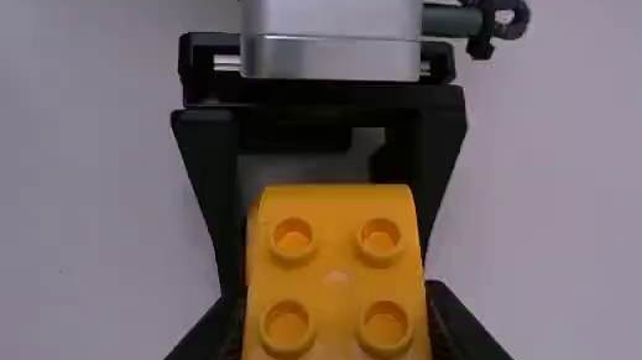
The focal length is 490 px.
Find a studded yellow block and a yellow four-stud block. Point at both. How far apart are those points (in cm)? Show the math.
Studded yellow block: at (337, 355), depth ~ 7.9 cm
Yellow four-stud block: at (337, 283), depth ~ 8.6 cm
Offset across the image ~ 0.9 cm
Depth offset = 8.6 - 7.9 = 0.7 cm
Total distance = sqrt(offset across the image**2 + depth offset**2) = sqrt(0.9**2 + 0.7**2) = 1.1 cm
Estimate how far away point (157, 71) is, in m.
0.255
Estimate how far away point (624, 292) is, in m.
0.208
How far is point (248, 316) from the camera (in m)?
0.082
